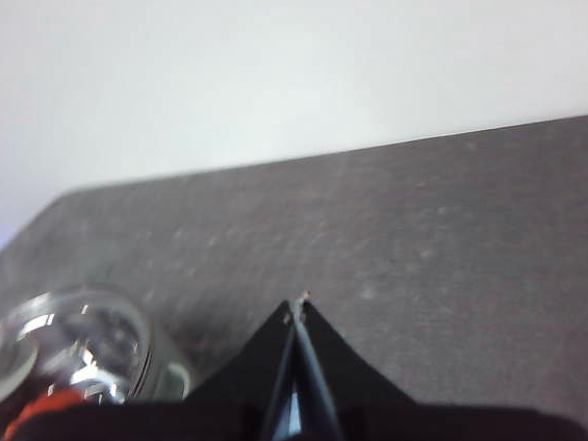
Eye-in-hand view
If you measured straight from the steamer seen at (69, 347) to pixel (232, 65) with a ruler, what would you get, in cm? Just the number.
50.2
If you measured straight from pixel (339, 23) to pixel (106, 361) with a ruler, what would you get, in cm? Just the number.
54.8
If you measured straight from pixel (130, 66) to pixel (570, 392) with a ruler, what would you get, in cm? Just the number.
79.4
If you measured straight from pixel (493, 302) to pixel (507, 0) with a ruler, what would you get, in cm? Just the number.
40.2
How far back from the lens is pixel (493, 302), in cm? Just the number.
47.6
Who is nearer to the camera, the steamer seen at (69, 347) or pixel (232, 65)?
steamer seen at (69, 347)
